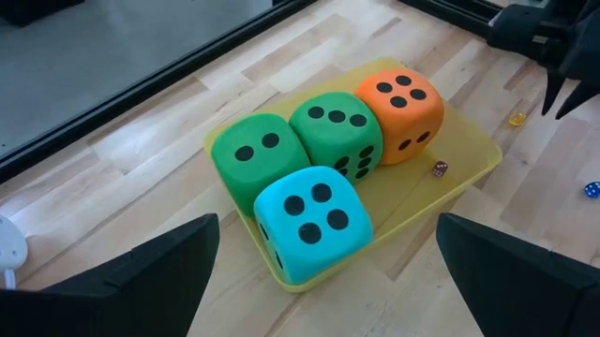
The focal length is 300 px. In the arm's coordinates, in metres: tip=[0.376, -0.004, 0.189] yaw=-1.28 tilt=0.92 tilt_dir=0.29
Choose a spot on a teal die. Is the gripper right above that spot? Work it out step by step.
Teal die: at (313, 221)
Going straight down, the gripper lands at: (314, 310)
Gap right in the picture ≈ -0.003 m
Gap up in the picture ≈ 0.051 m
Picture right, in the arm's axes = (cos(yaw), sin(yaw)) = (cos(-1.28), sin(-1.28)) = (0.287, -0.958)
Picture up, in the arm's axes = (-sin(yaw), cos(yaw)) = (0.958, 0.287)
Move = gap right × picture right + gap up × picture up = -0.003 × (0.287, -0.958) + 0.051 × (0.958, 0.287) = (0.048, 0.018) m
New position = tip + move = (0.376, -0.004) + (0.048, 0.018) = (0.424, 0.014) m
Distance to move = √(0.048² + 0.018²) = 0.051 m
Lined up (within 0.02 m)? 0.051 ≥ 0.02, so no
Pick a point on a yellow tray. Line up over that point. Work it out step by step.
Yellow tray: at (403, 193)
Going straight down, the gripper lands at: (314, 310)
Gap right in the picture ≈ 0.104 m
Gap up in the picture ≈ 0.122 m
Picture right, in the arm's axes = (cos(yaw), sin(yaw)) = (cos(-1.28), sin(-1.28)) = (0.287, -0.958)
Picture up, in the arm's axes = (-sin(yaw), cos(yaw)) = (0.958, 0.287)
Move = gap right × picture right + gap up × picture up = 0.104 × (0.287, -0.958) + 0.122 × (0.958, 0.287) = (0.147, -0.065) m
New position = tip + move = (0.376, -0.004) + (0.147, -0.065) = (0.523, -0.069) m
Distance to move = √(0.147² + (-0.065)²) = 0.161 m
Lined up to begin with (within 0.02 m)? 0.161 ≥ 0.02, so no
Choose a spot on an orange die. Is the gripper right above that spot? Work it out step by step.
Orange die: at (398, 94)
Going straight down, the gripper lands at: (314, 310)
Gap right in the picture ≈ 0.090 m
Gap up in the picture ≈ 0.196 m
Picture right, in the arm's axes = (cos(yaw), sin(yaw)) = (cos(-1.28), sin(-1.28)) = (0.287, -0.958)
Picture up, in the arm's axes = (-sin(yaw), cos(yaw)) = (0.958, 0.287)
Move = gap right × picture right + gap up × picture up = 0.090 × (0.287, -0.958) + 0.196 × (0.958, 0.287) = (0.214, -0.030) m
New position = tip + move = (0.376, -0.004) + (0.214, -0.030) = (0.590, -0.034) m
Distance to move = √(0.214² + (-0.030)²) = 0.216 m
Lined up (within 0.02 m)? 0.216 ≥ 0.02, so no
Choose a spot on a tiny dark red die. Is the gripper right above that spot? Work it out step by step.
Tiny dark red die: at (441, 168)
Going straight down, the gripper lands at: (314, 310)
Gap right in the picture ≈ 0.150 m
Gap up in the picture ≈ 0.150 m
Picture right, in the arm's axes = (cos(yaw), sin(yaw)) = (cos(-1.28), sin(-1.28)) = (0.287, -0.958)
Picture up, in the arm's axes = (-sin(yaw), cos(yaw)) = (0.958, 0.287)
Move = gap right × picture right + gap up × picture up = 0.150 × (0.287, -0.958) + 0.150 × (0.958, 0.287) = (0.187, -0.101) m
New position = tip + move = (0.376, -0.004) + (0.187, -0.101) = (0.563, -0.105) m
Distance to move = √(0.187² + (-0.101)²) = 0.213 m
Lined up (within 0.02 m)? 0.213 ≥ 0.02, so no
